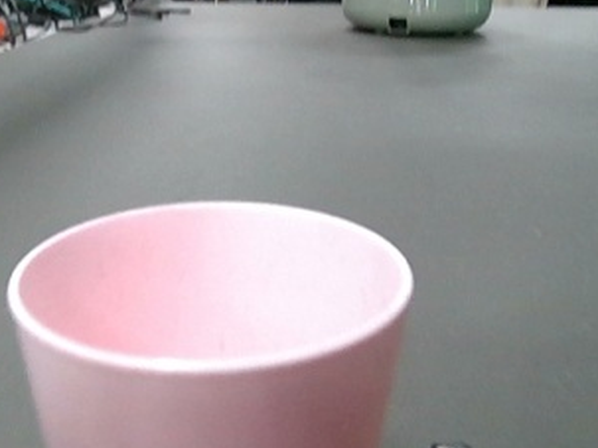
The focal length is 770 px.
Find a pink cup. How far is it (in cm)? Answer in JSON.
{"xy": [210, 344], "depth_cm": 18.0}
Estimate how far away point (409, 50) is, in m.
1.04
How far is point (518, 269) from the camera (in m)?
0.34
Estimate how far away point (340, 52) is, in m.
1.01
